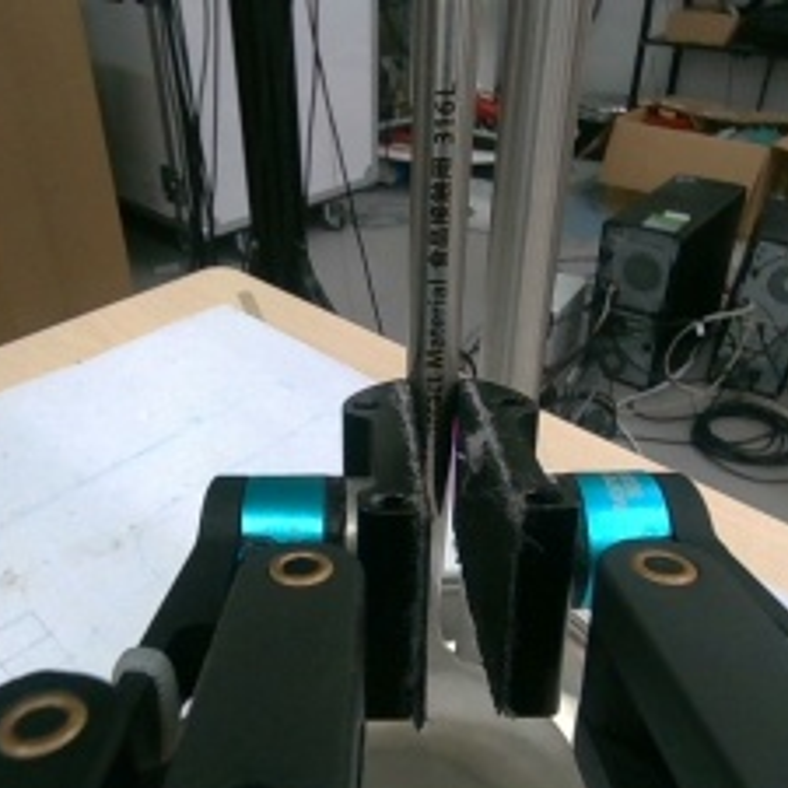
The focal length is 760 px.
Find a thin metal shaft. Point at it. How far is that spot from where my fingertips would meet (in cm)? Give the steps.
Where the fingertips would meet: at (413, 463), depth ≈ 11.2 cm
Thin metal shaft: at (527, 169), depth ≈ 18.4 cm
Forward = object depth − fingertip depth = 18.4 − 11.2 = 7.2 cm
Right of the fingertips ≈ 3.3 cm
Down from the fingertips ≈ -6.7 cm
Distance = √(forward² + right² + down²) = √(7.2² + 3.3² + (-6.7)²) = 10.4 cm
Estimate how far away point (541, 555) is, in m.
0.078
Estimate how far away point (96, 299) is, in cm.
188.5
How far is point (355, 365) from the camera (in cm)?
58.3
